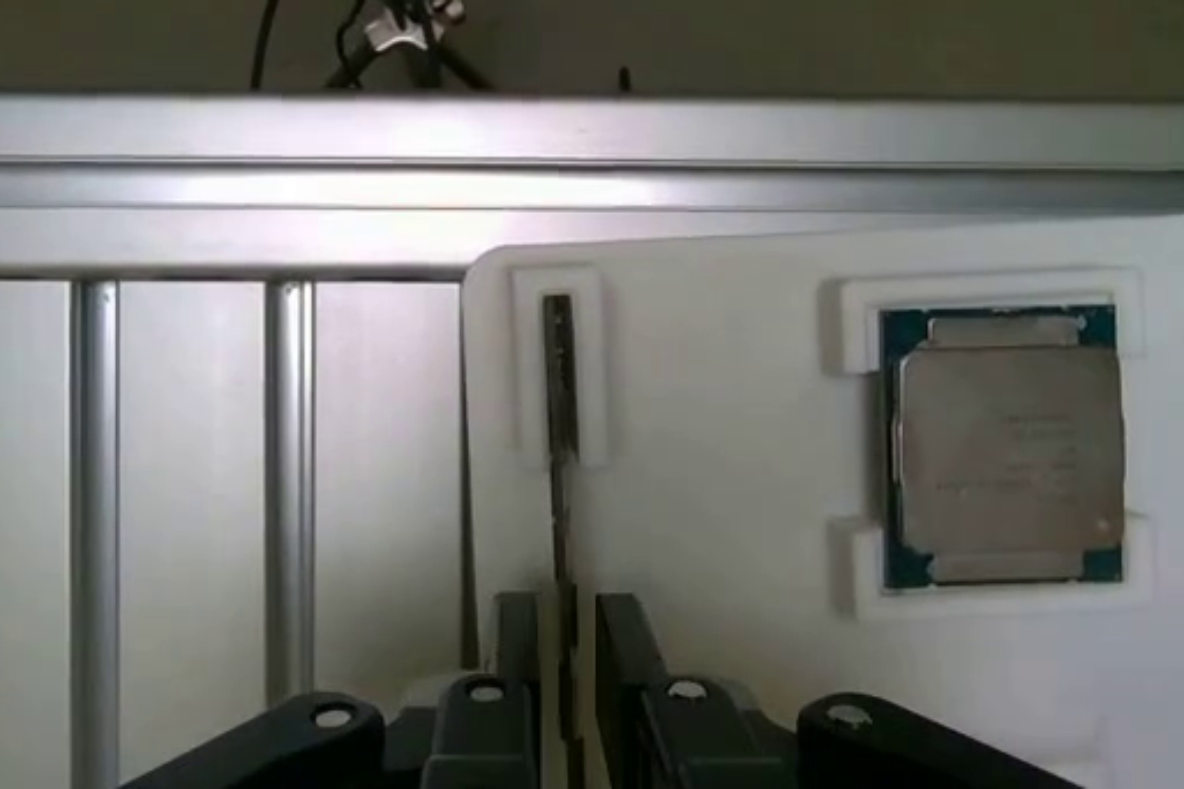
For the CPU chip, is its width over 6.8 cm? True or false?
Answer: False.
